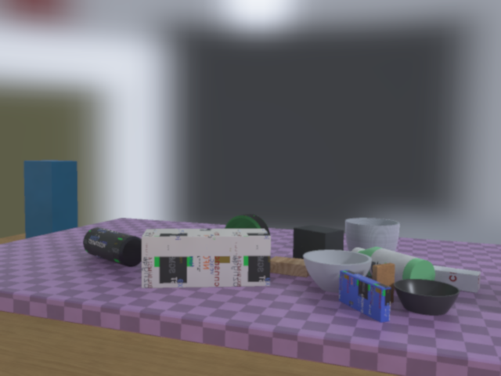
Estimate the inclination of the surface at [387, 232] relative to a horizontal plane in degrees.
~88°

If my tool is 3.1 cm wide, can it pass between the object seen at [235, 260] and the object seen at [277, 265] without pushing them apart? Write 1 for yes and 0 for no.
0

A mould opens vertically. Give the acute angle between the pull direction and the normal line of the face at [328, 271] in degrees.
~73°

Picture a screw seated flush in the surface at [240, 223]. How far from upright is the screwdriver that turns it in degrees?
~90°

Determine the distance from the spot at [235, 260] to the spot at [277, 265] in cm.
~10.7 cm

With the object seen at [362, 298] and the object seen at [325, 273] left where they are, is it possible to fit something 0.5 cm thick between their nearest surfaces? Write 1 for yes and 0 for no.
1

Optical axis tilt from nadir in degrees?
~85°

